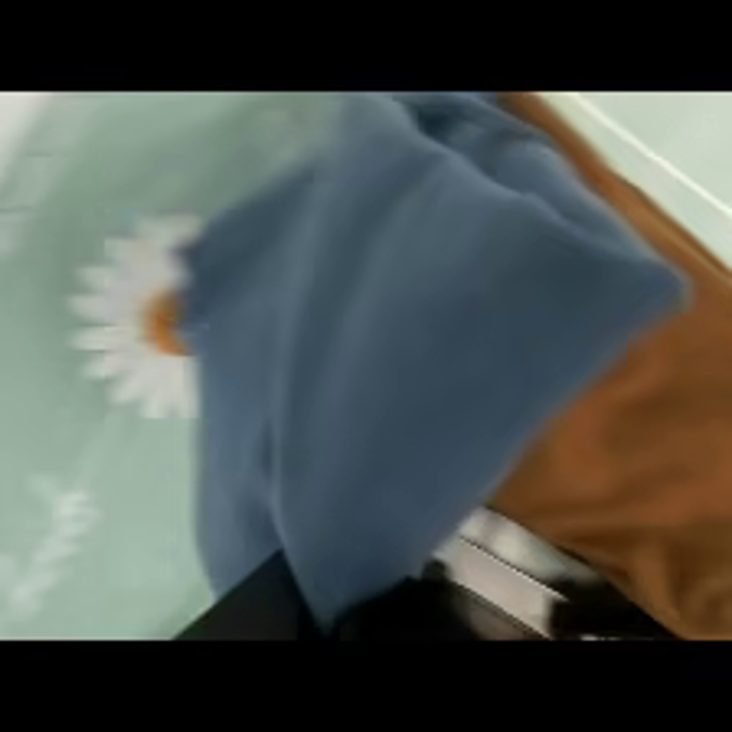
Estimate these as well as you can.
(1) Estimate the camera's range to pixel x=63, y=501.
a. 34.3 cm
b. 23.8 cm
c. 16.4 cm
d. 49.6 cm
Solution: d
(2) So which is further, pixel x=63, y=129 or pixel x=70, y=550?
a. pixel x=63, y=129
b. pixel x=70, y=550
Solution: b
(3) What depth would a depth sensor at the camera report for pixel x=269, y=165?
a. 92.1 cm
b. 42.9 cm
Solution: b
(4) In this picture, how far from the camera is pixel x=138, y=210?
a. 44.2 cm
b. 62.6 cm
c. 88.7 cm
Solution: a
